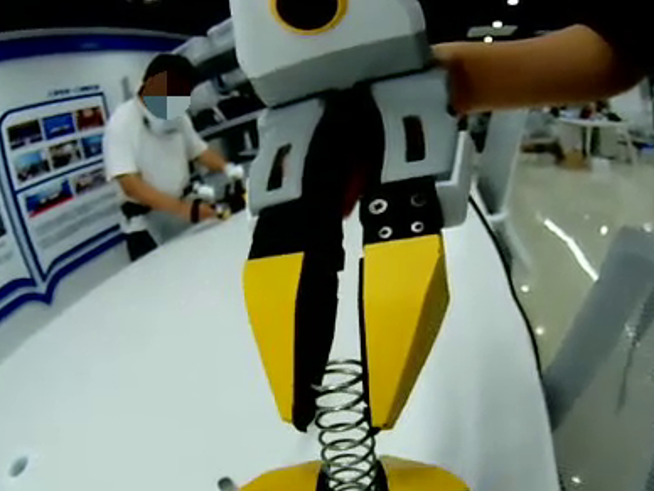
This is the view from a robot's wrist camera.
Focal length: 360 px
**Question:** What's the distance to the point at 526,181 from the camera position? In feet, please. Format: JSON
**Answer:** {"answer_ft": 12.6}

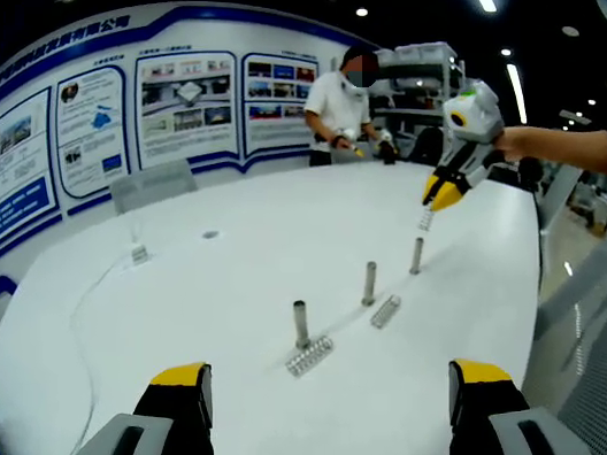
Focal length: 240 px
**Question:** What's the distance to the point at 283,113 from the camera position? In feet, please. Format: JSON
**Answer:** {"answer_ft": 7.8}

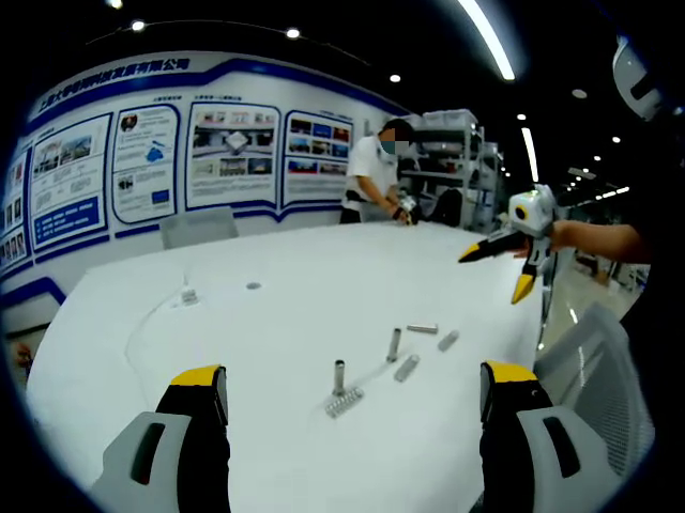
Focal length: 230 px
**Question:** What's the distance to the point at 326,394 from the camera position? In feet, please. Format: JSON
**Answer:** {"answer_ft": 0.8}

